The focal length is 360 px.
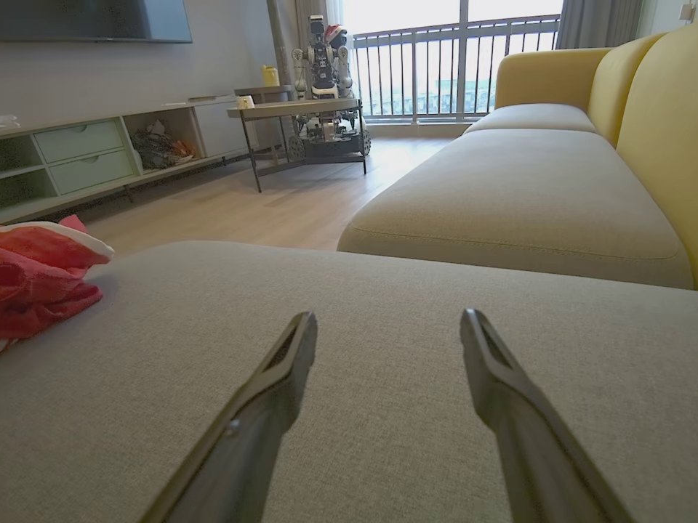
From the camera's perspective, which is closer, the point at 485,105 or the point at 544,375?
the point at 544,375

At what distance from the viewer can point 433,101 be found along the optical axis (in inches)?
149.52

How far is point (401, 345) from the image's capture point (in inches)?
10.33

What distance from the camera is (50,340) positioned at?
0.34 metres

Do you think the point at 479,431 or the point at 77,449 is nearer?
the point at 479,431

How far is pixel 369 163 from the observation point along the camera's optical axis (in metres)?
2.81

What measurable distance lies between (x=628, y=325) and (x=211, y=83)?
3.34 m

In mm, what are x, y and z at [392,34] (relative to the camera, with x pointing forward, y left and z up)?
(3733, -449, 2281)

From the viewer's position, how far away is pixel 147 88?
8.412 feet

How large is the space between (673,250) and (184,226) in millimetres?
1897

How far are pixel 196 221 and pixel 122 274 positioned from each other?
154.5 cm

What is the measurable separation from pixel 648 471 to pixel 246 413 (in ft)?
0.66

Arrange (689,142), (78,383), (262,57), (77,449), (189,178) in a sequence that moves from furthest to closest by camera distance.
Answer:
(262,57)
(189,178)
(689,142)
(78,383)
(77,449)

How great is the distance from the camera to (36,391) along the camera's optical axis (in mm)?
275

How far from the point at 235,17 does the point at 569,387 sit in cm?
371.6

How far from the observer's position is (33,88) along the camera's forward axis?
79.60 inches

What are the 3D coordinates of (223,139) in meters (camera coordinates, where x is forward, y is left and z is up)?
(2.719, 0.887, 0.869)

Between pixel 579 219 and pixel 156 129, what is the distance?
2743 mm

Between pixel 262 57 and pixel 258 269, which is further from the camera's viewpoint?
pixel 262 57

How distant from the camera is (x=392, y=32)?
373.2cm

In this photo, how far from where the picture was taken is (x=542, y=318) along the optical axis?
0.904 feet

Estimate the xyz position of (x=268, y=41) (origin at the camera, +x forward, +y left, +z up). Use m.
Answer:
(3.466, 0.720, 1.993)

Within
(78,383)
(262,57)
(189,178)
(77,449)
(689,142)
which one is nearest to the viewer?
(77,449)
